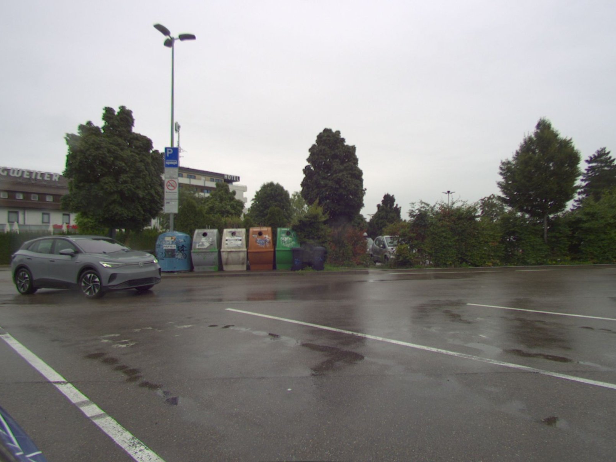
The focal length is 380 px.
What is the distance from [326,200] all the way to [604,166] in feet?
164

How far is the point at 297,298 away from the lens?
48.7ft

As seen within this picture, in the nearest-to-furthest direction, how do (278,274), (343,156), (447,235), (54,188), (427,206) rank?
(278,274)
(447,235)
(427,206)
(343,156)
(54,188)

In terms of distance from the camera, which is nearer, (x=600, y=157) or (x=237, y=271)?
(x=237, y=271)

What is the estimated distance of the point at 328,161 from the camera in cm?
1959

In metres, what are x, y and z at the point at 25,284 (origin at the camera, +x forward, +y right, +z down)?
(10.62, -7.84, 1.44)

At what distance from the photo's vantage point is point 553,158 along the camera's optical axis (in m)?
16.7

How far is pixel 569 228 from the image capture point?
57.9 ft

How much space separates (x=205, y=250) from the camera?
49.3ft

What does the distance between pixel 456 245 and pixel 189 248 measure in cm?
1131

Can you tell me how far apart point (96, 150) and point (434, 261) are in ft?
50.5

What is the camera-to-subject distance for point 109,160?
16703 mm

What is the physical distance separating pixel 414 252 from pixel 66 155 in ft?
51.5

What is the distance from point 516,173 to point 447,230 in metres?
4.91

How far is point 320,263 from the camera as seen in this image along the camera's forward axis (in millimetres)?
14672

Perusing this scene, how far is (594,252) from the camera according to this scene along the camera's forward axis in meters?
17.1

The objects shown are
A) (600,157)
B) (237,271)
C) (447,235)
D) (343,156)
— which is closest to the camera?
(237,271)

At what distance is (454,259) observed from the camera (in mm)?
16633

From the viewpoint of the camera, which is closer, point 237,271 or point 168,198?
point 237,271

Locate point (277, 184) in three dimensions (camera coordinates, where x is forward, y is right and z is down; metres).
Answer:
(61.82, -4.93, -7.28)

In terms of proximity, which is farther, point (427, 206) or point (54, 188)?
point (54, 188)

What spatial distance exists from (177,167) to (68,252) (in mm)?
7717

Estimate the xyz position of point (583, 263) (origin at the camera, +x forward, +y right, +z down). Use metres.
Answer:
(17.05, 12.20, 1.41)
